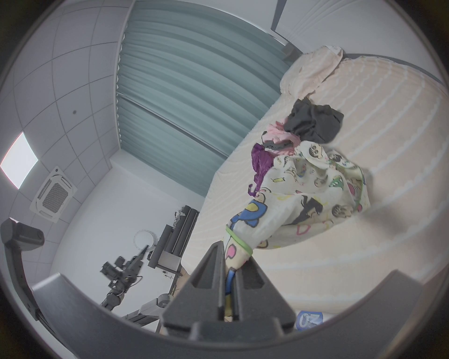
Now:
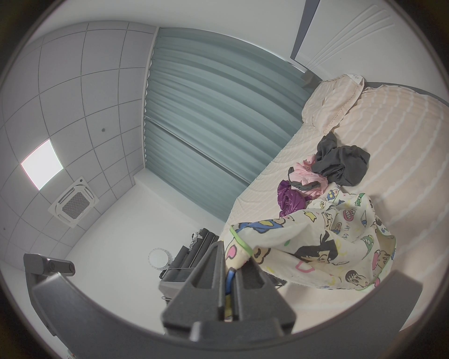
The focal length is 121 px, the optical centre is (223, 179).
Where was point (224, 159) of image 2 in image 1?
[201, 132]
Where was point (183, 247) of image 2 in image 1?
[167, 226]
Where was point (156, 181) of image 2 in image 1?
[134, 162]
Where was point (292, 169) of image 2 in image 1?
[265, 132]
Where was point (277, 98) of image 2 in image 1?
[256, 70]
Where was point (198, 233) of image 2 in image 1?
[181, 211]
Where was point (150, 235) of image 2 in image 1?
[132, 218]
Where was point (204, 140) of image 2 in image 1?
[180, 113]
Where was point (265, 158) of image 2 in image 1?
[243, 130]
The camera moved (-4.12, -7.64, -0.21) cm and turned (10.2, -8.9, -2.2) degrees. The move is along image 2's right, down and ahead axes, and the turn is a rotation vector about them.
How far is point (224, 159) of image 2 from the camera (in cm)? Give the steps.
In image 1: (201, 132)
Lens distortion: small
Without the rotation = (201, 132) rotated by (-10.2, 8.9, 2.2) degrees = (222, 156)
Disparity in y = 156 - 159 = -3 px, too small to triangulate
Estimated depth ≈ 198.7 cm
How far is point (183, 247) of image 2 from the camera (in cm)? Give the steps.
In image 1: (167, 226)
Lens distortion: too large to triangulate
Estimated depth ≈ 240.4 cm
